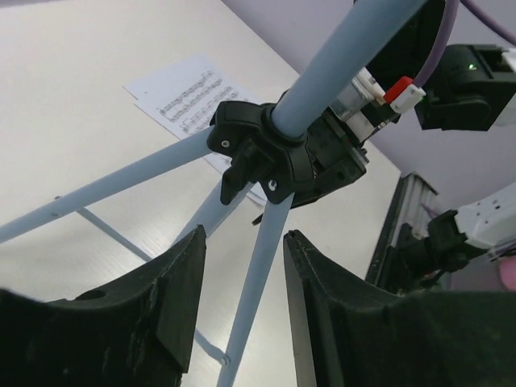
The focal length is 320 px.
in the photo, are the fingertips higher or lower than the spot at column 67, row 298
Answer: Higher
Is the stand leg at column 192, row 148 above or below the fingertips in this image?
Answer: Above
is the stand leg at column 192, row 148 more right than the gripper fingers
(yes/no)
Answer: No
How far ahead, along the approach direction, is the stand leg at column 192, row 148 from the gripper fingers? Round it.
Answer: 5 centimetres
